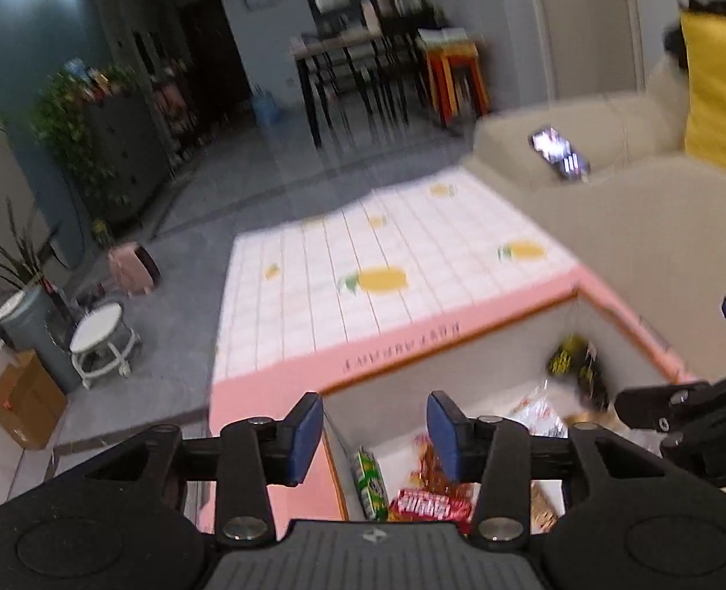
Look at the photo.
**Tell me how far into the scene the spot at pixel (404, 29) sits, measured from the camera.
a. 5078 millimeters b. 2692 millimeters c. 9576 millimeters d. 18058 millimeters**
b

**Determine whether the spot at pixel (107, 485) is positioned at a distance of less than 28 millimeters from the camera.
a. No b. Yes**
a

**How much more distant from the viewpoint is the spot at pixel (237, 170) than the spot at pixel (404, 468)?
a. 1313 millimeters b. 2839 millimeters**
b

**From this vantage point, how far off is the spot at pixel (254, 520)?
a. 63 millimeters b. 6 millimeters c. 29 millimeters d. 13 millimeters**
a

**The spot at pixel (394, 239) or the spot at pixel (344, 476), farther from camera?
a. the spot at pixel (394, 239) b. the spot at pixel (344, 476)**
a

